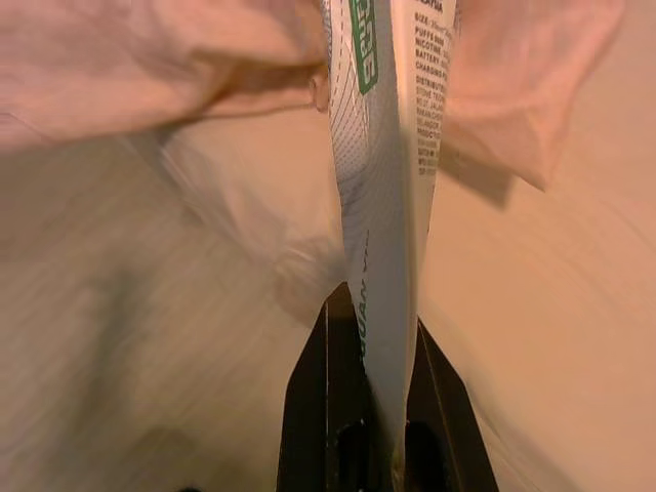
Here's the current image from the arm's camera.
**Question:** Depth estimate for the spot at pixel [226, 152], please. No need to be exact.
**Answer:** 0.31 metres.

**Question:** depth of the spot at pixel [72, 421]
No need to be exact.
**Answer:** 0.80 metres.

**Question:** Need depth of the spot at pixel [377, 409] from the camera. No need to be exact.
**Answer:** 0.07 metres.

**Question:** Taking depth into account, what's the distance between the spot at pixel [377, 409] and the spot at pixel [536, 241]? No need to be exact.
**Answer:** 0.23 metres.

**Question:** What depth does the camera see the spot at pixel [359, 341] at? No need to be exact.
**Answer:** 0.08 metres.

**Question:** Distance, the spot at pixel [72, 421] to the spot at pixel [436, 351]? No need to be exact.
**Answer:** 0.95 metres.

**Question:** What's the distance to the spot at pixel [536, 241] from the camera position? No need to be exact.
**Answer:** 0.26 metres.

**Question:** From this vantage point, how far off is the spot at pixel [371, 317]? No need to be exact.
**Answer:** 0.07 metres.

